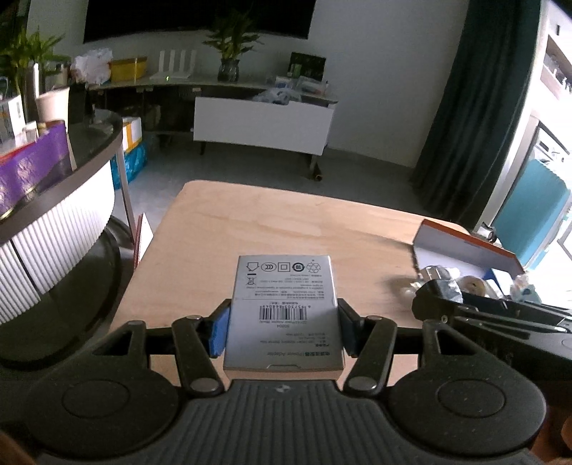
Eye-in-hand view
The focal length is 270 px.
Prompt: Find a wooden table. Give the pixel, then the depth in inches. (Use "skip" if it's out of view.)
Response: (286, 229), 14 inches

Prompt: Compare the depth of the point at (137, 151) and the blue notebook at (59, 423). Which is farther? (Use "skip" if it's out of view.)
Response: skip

Prompt: Where in the image can you see the flat grey box? (Use "skip" if it's out of view.)
Response: (284, 311)

